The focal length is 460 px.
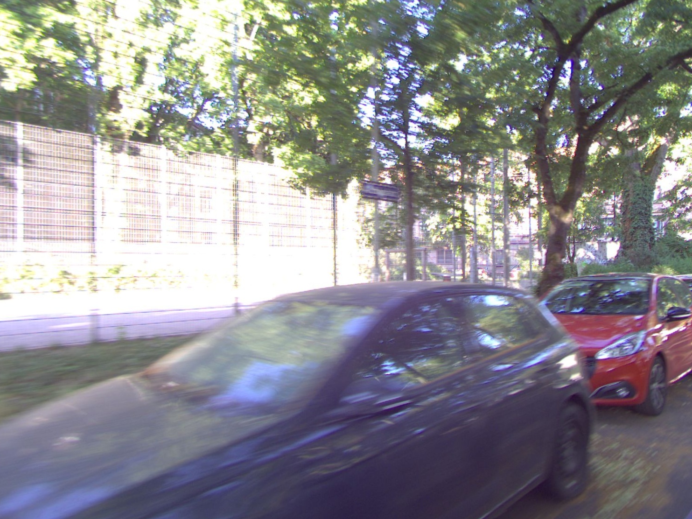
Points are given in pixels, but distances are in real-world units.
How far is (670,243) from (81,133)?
92.9 ft

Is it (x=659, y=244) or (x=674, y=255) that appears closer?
(x=674, y=255)

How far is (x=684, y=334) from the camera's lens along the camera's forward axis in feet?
17.8

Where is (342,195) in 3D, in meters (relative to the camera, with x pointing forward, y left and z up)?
(8.91, 0.06, 1.19)

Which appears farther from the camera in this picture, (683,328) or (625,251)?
(625,251)

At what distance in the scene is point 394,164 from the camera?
873 cm

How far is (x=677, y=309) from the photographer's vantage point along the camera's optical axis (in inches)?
210

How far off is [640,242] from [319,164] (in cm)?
1925

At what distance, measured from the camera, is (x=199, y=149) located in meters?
8.83

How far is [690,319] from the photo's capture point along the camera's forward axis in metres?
5.73

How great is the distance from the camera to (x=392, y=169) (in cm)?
820

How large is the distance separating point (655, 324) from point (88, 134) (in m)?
8.41

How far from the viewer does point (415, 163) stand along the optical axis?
8.79 metres

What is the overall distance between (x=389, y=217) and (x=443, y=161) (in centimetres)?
166

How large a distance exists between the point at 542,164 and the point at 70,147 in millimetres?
20426

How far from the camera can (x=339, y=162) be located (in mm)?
9211

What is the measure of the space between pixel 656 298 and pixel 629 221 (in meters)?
20.4

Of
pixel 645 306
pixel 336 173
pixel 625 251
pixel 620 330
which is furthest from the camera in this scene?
pixel 625 251

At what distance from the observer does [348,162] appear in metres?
9.42

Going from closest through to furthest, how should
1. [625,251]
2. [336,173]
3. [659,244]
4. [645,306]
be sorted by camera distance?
[645,306], [336,173], [625,251], [659,244]

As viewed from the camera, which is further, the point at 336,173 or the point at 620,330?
the point at 336,173

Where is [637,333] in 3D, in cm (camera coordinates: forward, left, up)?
(474, -301, -73)

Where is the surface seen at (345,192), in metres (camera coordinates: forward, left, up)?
(8.92, 0.01, 1.24)
